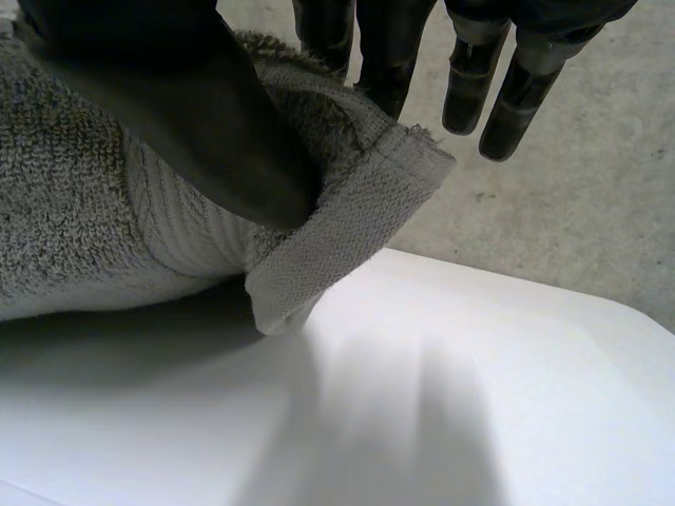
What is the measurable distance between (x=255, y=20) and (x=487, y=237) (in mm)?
481

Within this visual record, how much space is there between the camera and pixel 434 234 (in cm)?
63.4

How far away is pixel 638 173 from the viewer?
555 millimetres

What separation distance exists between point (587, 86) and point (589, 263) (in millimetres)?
242

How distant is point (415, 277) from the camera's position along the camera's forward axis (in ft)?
1.77

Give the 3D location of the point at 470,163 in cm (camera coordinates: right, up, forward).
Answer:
(19.8, 12.4, 60.1)

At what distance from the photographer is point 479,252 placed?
0.62m

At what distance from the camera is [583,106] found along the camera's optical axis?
0.55 metres

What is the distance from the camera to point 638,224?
567mm

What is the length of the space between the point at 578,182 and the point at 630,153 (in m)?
0.07

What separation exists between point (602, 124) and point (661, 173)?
3.97 inches

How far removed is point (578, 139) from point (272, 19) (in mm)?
474

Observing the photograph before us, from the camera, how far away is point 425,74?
58.9cm

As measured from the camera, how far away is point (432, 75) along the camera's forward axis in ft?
1.93

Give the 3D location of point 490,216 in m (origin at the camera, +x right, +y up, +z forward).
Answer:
(0.231, 0.048, 0.610)

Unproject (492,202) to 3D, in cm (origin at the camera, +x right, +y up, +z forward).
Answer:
(23.1, 6.8, 60.6)

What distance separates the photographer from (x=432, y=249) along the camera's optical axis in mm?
639

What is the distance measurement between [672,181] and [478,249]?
0.26 meters
